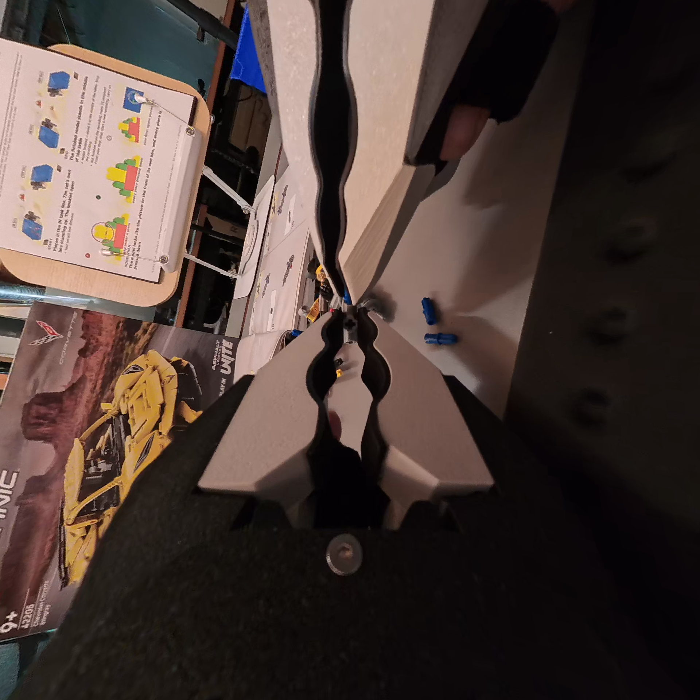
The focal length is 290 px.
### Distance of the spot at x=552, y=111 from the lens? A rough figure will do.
~12 centimetres

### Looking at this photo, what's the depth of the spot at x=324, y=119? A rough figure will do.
~10 centimetres

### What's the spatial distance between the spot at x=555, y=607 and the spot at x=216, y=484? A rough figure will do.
~6 centimetres

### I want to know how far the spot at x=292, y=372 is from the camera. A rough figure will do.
~10 centimetres

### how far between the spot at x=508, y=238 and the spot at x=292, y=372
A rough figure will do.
~11 centimetres

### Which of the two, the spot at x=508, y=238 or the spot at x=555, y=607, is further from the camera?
the spot at x=508, y=238

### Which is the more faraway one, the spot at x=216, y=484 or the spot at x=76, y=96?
the spot at x=76, y=96

